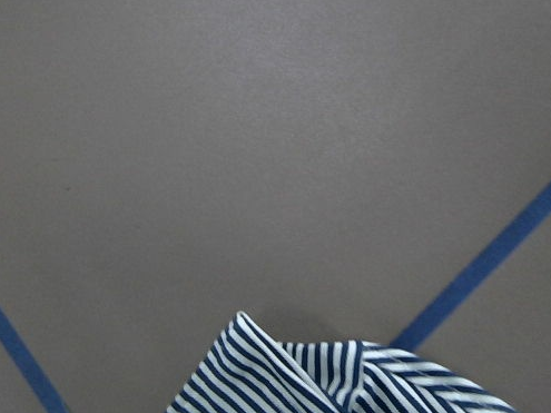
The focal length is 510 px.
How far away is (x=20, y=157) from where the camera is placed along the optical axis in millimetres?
312

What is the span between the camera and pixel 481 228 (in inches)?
9.36

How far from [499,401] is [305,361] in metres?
0.084

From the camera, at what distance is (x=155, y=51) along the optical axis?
31.0 cm

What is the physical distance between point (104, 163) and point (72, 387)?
12.1cm

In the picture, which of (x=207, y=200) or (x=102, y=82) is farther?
(x=102, y=82)

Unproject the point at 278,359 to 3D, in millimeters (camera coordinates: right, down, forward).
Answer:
(2, 70, 235)

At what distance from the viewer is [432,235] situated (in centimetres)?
24.3

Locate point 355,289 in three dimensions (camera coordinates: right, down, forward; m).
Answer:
(0.038, 0.040, 0.245)

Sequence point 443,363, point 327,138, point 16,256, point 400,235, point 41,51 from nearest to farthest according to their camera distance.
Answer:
1. point 443,363
2. point 400,235
3. point 327,138
4. point 16,256
5. point 41,51

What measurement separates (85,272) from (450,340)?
189mm

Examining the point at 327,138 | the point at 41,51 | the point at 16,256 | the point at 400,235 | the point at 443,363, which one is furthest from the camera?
the point at 41,51

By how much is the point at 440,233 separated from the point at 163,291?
14.1 cm

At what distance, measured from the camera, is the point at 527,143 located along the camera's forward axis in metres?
0.244

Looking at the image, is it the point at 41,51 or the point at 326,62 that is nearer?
the point at 326,62

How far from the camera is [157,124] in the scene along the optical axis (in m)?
0.296

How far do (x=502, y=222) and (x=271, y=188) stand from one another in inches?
4.53

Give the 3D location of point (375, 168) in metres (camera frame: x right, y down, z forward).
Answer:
(0.051, -0.019, 0.259)

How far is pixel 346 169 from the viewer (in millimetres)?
263

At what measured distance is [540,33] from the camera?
0.845 feet

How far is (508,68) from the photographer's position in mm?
257

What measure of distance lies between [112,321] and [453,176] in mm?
187

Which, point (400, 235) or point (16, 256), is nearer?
point (400, 235)
